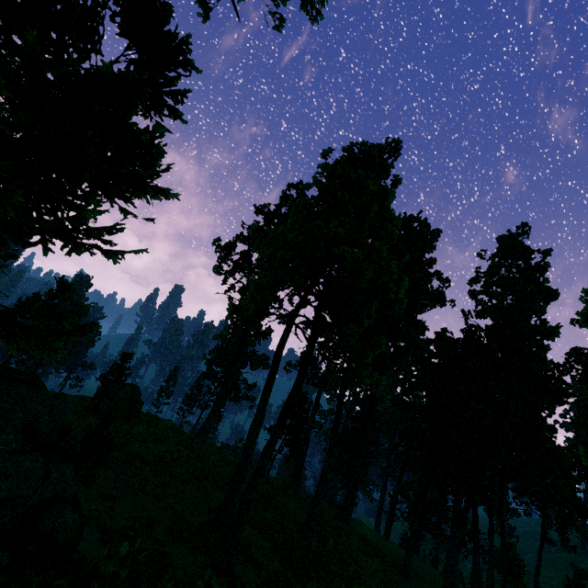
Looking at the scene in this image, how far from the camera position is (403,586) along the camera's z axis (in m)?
23.0

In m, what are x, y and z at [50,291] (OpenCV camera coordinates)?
(-25.02, -0.24, 30.16)

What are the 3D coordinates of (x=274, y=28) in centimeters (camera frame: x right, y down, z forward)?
(-172, -2313, 2556)

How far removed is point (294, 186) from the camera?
36.1 meters

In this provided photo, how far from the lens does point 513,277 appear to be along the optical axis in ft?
125

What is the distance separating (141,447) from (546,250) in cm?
4926

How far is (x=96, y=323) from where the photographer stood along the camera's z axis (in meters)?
8.73

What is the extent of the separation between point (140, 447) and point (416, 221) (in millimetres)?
45383

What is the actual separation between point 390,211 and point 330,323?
10304mm

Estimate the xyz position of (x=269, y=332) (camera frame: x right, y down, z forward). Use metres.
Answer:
(-1.87, 2.93, 22.61)

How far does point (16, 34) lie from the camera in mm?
6797

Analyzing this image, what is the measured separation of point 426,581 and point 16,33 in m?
43.3

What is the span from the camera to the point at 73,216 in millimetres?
7992

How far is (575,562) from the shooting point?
7612 centimetres

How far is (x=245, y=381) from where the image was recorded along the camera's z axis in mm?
69750

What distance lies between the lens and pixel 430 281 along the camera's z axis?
4288cm

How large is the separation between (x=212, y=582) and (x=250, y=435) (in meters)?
7.54
